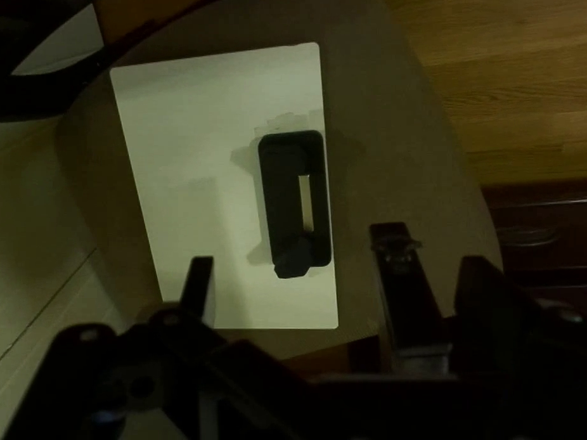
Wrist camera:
Operator: Quick one: is the black handle under 1.2 inches wide? (yes/no)
Robot: No
Operator: Where along the depth axis is the white board, counting from the camera?
Robot: ~17.7 inches
Operator: What is the length of the black handle at its widest or tallest, whichever is longer?
Robot: ~5.3 inches
Operator: Where along the depth axis is the black handle, counting from the camera?
Robot: ~17.1 inches
Operator: If you stretched a string from the black handle near (281, 186) straight to the white board near (186, 142), how long would it be?
Robot: ~4.0 inches
